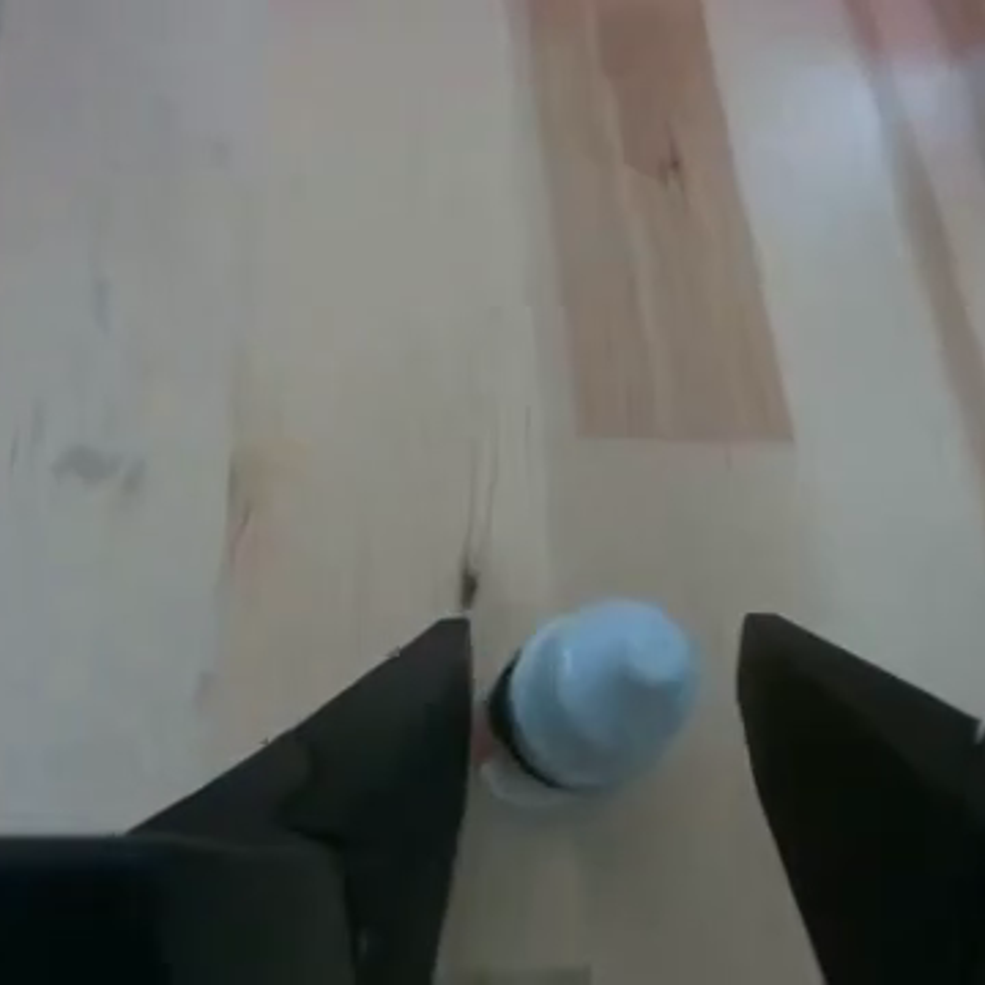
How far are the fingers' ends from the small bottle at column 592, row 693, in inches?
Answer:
Looks like 0.6 inches.
